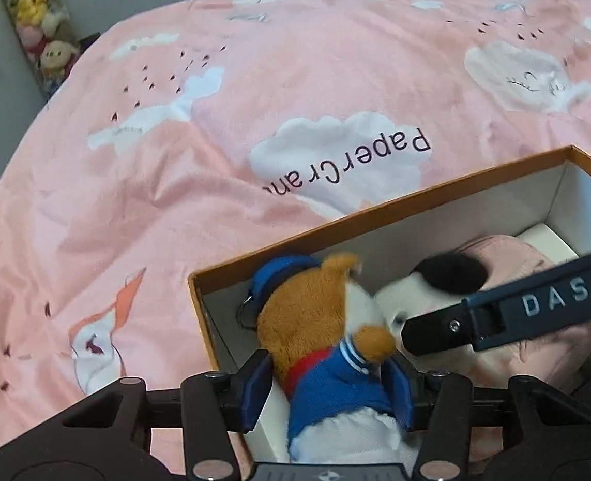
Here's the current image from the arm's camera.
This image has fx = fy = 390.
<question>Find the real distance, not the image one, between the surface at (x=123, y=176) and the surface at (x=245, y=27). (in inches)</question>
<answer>Roughly 17.9 inches.</answer>
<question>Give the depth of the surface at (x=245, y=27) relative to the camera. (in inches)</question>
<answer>Around 25.8 inches.</answer>
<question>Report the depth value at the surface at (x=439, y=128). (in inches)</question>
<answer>Depth: 13.5 inches.</answer>
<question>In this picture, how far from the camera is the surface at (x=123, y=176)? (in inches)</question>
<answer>Somewhere near 14.2 inches.</answer>
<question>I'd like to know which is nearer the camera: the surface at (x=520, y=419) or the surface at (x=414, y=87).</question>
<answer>Looks like the surface at (x=520, y=419).</answer>
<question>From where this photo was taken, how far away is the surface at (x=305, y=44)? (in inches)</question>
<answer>It's about 16.3 inches away.</answer>
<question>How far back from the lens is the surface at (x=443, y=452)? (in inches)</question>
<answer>Looks like 2.4 inches.</answer>
